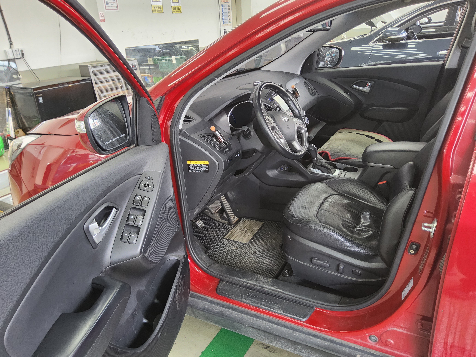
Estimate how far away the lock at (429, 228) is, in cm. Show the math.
Opposite edges: (436, 218), (430, 238)
Physical size ~ 5.5 cm
Size in the image = sqrt((436 - 430)**2 + (238 - 218)**2) = 21 px
Focal length ~ 340 px
Distance from the camera = focal length * physical size / size in the image = 340 * 5.5 / 21 = 89.0 cm
